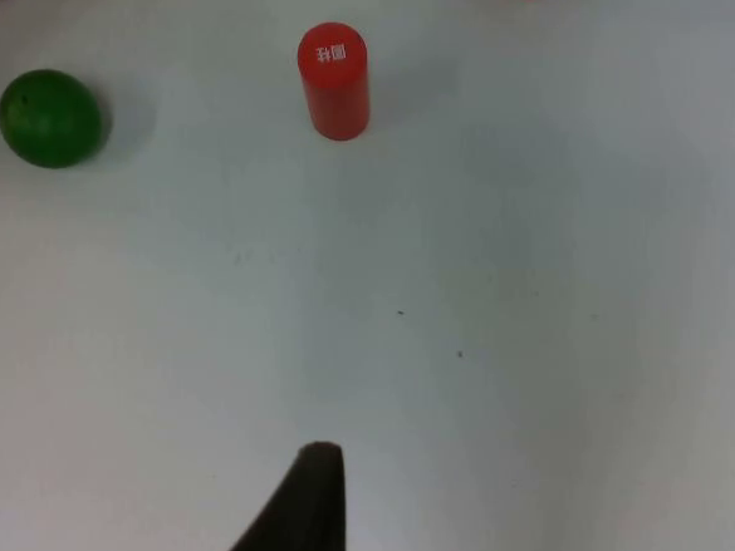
(1) The cylinder at (336, 82) is less than 20 centimetres from camera, true? Reply YES or NO.
Solution: NO.
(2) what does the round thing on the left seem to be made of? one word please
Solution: plastic
(3) Give me the direct distance from point (81, 477) to point (216, 444). Reply in plain English.
Solution: roughly 6.1 centimetres
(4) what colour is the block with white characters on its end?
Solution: it's red.
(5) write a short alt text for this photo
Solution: small toy shapes on a pale surface
(6) Please tell me the depth of the green ball at (48, 119) as seen from the camera. Reply in plain English.
Solution: That's 34.2 centimetres.
(7) Between the cylinder at (336, 82) and the green ball at (48, 119), what's the distance? Reply in plain English.
Solution: Somewhere around 12.9 centimetres.
